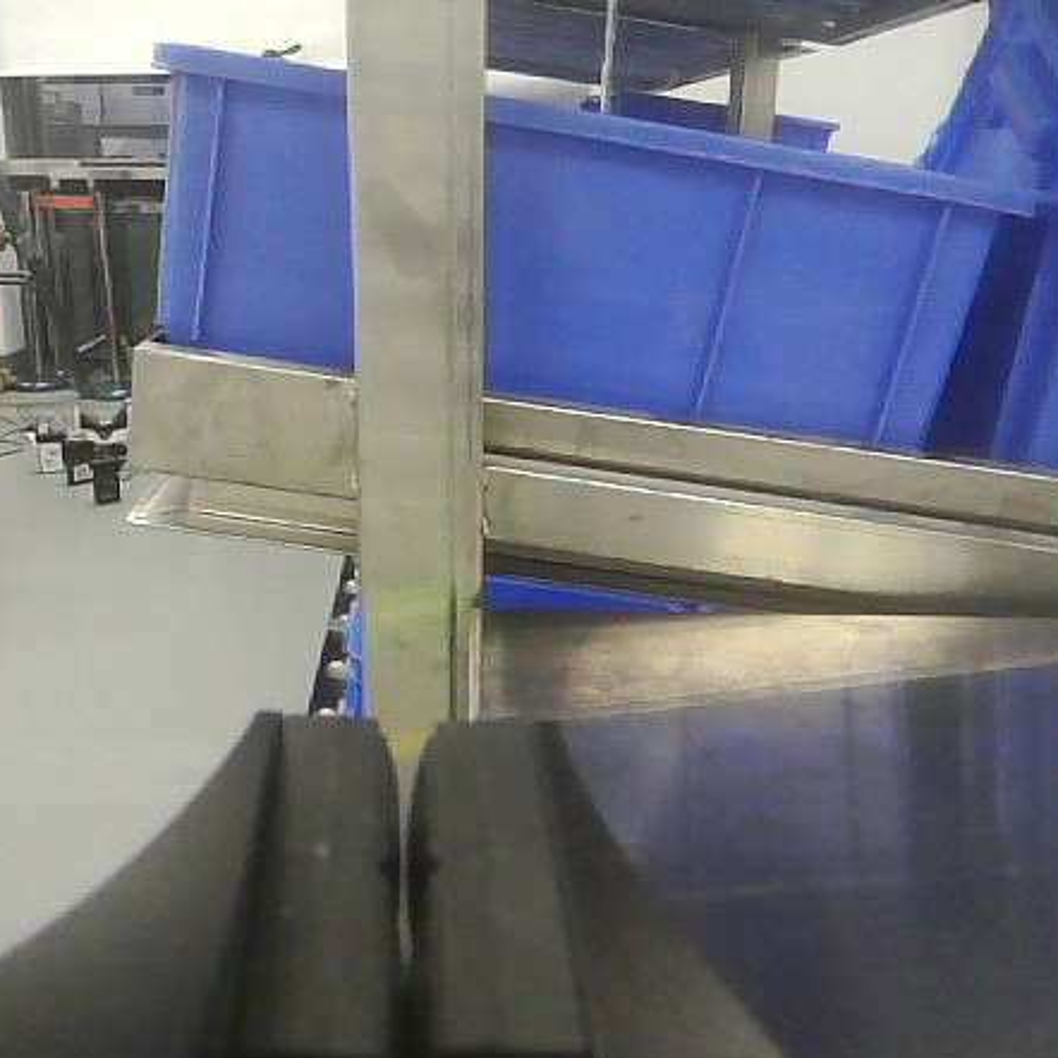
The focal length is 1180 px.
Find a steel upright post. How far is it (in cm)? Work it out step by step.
Location: (417, 360)
Endpoints: (357, 392), (482, 392)
Size in the image = 482 - 357 = 125 px
Physical size: about 6.3 cm
Depth = focal length * physical size / size in the image = 1180 * 6.3 / 125 = 59.5 cm
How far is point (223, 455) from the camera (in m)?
0.67
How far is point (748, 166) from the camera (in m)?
0.64
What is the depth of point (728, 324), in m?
0.67
